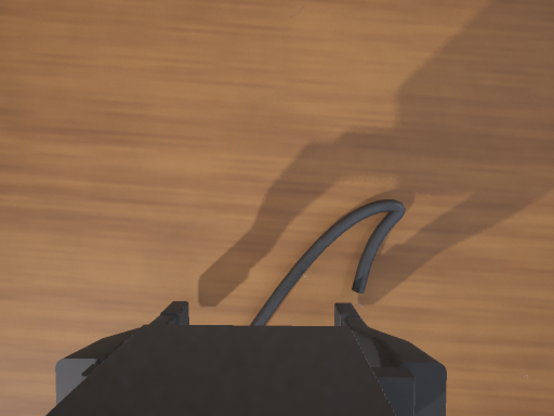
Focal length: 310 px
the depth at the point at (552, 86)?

155mm

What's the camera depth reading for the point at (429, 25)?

154mm

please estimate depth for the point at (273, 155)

157mm

